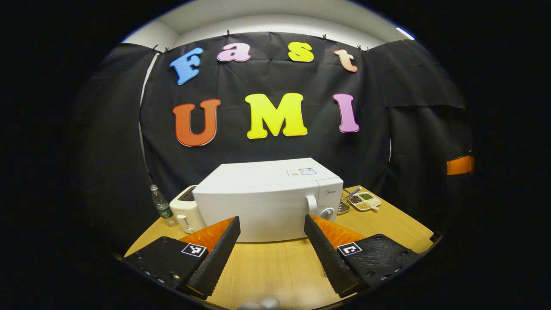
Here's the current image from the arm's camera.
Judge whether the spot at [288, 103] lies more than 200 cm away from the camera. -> No
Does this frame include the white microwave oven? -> Yes
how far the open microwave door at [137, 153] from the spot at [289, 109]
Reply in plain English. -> No open microwave door in view, so I can't say.
